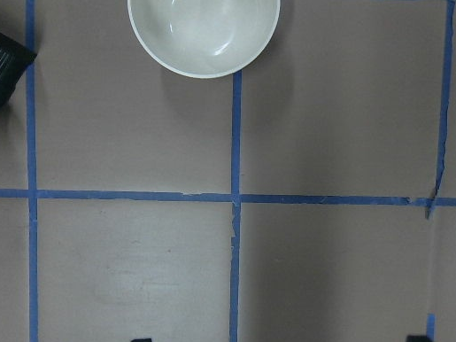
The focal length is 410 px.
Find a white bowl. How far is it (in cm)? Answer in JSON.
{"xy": [204, 30], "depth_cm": 46.7}
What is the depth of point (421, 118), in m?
0.483
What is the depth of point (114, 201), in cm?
48.8
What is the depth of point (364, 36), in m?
0.477
